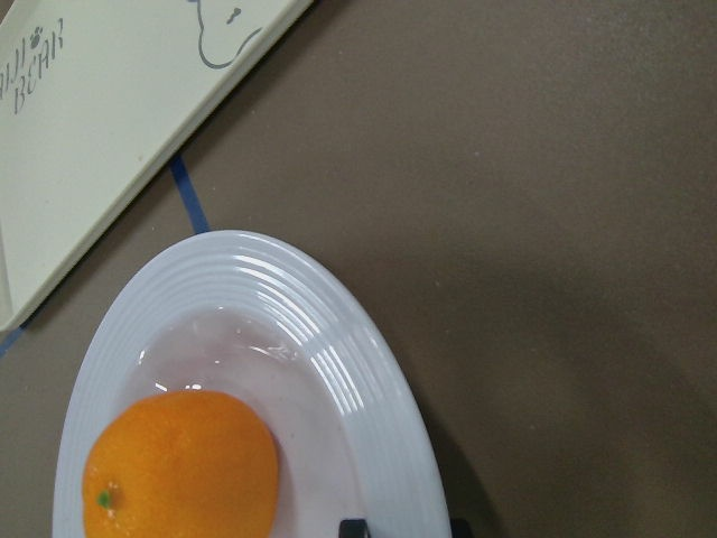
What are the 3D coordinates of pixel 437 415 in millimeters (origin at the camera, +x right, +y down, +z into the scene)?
(27, 52, 180)

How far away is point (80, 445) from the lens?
24.7 cm

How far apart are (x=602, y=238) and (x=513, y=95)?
0.194ft

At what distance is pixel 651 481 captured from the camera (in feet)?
0.468

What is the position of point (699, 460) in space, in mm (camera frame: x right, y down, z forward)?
(91, 52, 137)

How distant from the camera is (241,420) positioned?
0.188 m

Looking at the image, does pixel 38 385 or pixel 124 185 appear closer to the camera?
pixel 124 185

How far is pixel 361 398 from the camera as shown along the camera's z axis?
14.8 cm

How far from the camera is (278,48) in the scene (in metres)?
0.250

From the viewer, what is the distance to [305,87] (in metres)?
0.236

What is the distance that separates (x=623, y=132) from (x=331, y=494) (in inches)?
5.94

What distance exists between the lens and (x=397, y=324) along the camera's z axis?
194 millimetres

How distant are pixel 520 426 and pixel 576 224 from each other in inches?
2.61

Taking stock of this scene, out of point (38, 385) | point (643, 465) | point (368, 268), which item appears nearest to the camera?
point (643, 465)

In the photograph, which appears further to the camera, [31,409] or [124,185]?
[31,409]

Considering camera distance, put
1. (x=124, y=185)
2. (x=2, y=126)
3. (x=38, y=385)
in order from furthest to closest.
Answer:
(x=2, y=126)
(x=38, y=385)
(x=124, y=185)

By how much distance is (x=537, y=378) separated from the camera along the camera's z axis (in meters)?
0.163

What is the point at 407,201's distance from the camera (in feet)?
0.652

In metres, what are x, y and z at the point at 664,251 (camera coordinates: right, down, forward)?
(0.088, -0.004, 0.148)

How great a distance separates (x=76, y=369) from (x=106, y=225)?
0.297 feet

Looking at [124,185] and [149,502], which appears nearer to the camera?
[149,502]

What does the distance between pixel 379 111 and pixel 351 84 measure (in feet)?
0.069

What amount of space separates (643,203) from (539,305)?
43 mm
